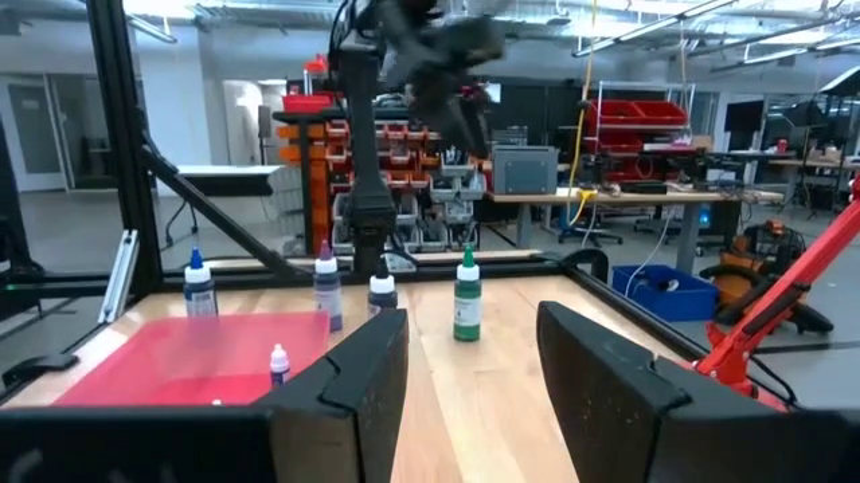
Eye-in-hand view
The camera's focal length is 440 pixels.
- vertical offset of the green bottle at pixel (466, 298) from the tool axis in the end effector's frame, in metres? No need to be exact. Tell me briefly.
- Move the gripper 0.19 m down.
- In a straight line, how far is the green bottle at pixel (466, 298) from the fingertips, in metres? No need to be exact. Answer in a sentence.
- The distance from the fingertips to the green bottle at pixel (466, 298) is 0.43 m.
